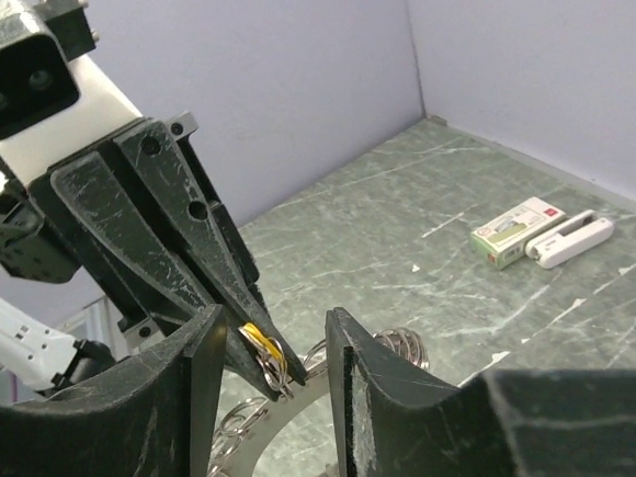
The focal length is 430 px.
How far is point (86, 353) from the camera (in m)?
0.542
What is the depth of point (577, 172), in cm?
66.8
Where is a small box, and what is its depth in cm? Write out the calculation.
Pixel: (500, 240)
Edge pixels: (481, 253), (556, 208)
Size in the image = sqrt((556 - 481)**2 + (253 - 208)**2) = 87 px
Actual size ~ 11.7 cm
Depth = focal length * actual size / size in the image = 430 * 11.7 / 87 = 57.8 cm
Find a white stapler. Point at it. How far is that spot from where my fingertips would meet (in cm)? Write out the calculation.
Where the fingertips would meet: pixel (284, 308), depth ~ 14.9 cm
White stapler: pixel (583, 230), depth ~ 55.3 cm
Forward = object depth - fingertip depth = 55.3 - 14.9 = 40.4 cm
Right of the fingertips ~ 38.0 cm
Down from the fingertips ~ -5.5 cm
Straight-line distance = sqrt(forward**2 + right**2 + down**2) = sqrt(40.4**2 + 38.0**2 + (-5.5)**2) = 55.7 cm
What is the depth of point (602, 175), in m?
0.632
